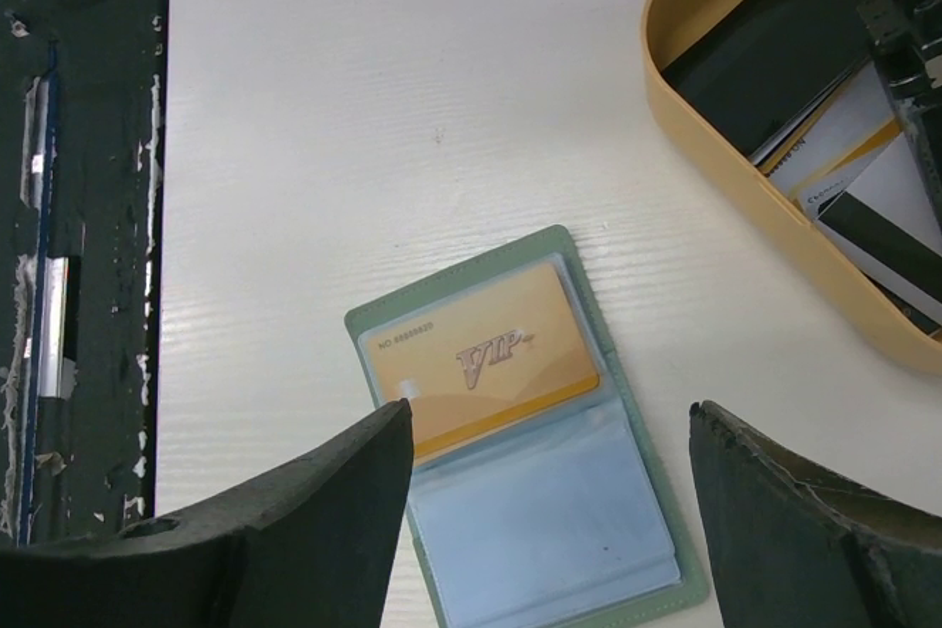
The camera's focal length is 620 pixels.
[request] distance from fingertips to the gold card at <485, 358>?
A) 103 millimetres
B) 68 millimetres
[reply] A) 103 millimetres
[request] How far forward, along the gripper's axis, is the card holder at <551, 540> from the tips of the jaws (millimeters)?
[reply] 9 millimetres
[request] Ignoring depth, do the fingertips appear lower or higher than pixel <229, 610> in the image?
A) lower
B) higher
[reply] B) higher
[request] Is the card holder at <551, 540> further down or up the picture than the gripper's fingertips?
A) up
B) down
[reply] B) down
